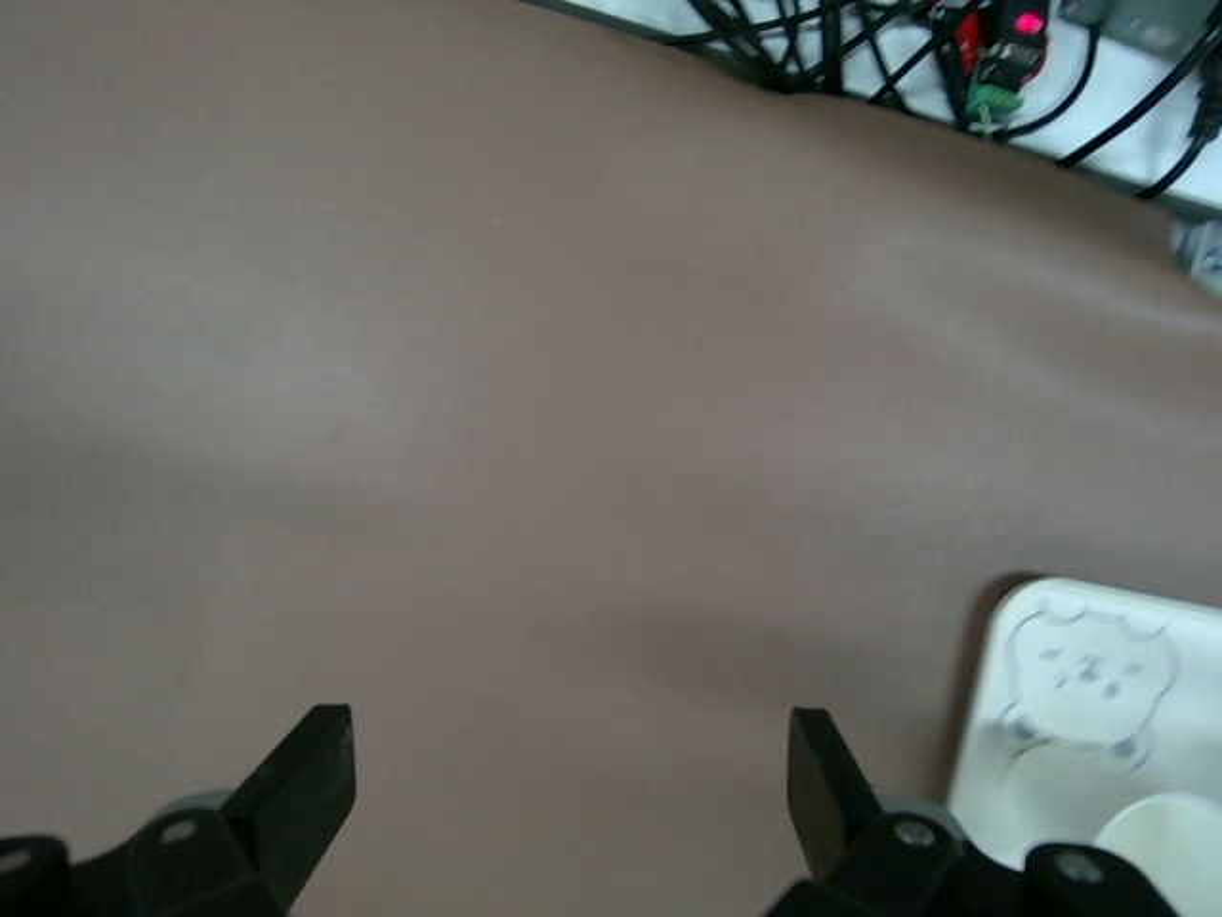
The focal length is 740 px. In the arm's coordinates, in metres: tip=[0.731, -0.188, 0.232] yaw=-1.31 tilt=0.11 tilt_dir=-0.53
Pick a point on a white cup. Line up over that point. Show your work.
White cup: at (1169, 831)
Going straight down, the gripper lands at: (565, 578)
Offset right in the image ≈ 0.326 m
Offset up in the image ≈ -0.147 m
Image right, in the arm's axes = (cos(yaw), sin(yaw)) = (cos(-1.31), sin(-1.31)) = (0.258, -0.966)
Image up, in the arm's axes = (-sin(yaw), cos(yaw)) = (0.966, 0.258)
Move = offset right * image right + offset up * image up = 0.326 * (0.258, -0.966) + (-0.147) * (0.966, 0.258) = (-0.058, -0.353) m
Goal = tip + move = (0.731, -0.188) + (-0.058, -0.353) = (0.673, -0.541) m
Distance to move = sqrt((-0.058)^2 + (-0.353)^2) = 0.358 m
Already lined up (within 0.02 m)? 0.358 >= 0.02, so no
